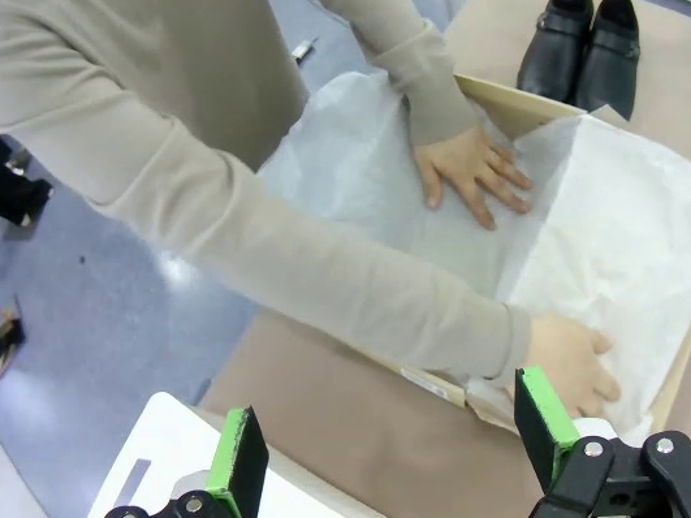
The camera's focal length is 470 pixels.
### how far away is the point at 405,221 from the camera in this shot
558 mm

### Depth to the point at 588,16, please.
561 mm

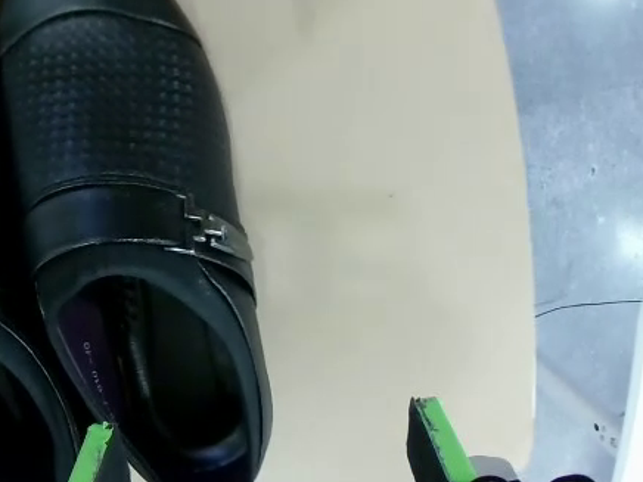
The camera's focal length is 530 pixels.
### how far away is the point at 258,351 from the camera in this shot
208 mm

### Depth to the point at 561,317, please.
1380 mm

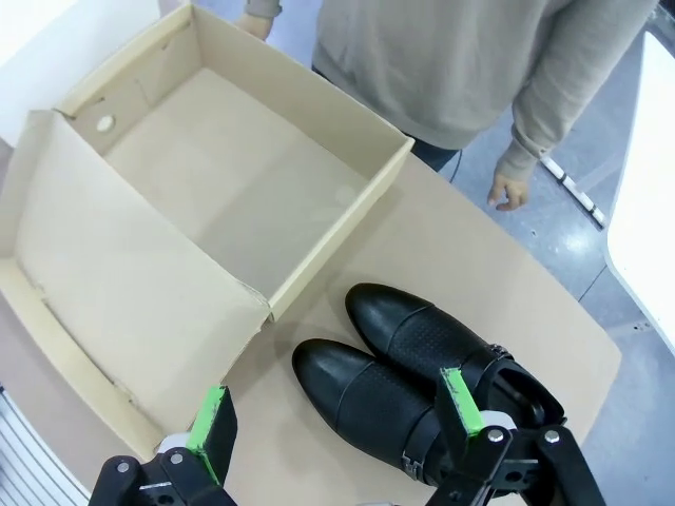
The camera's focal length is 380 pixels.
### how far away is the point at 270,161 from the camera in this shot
459 mm

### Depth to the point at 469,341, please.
371 mm

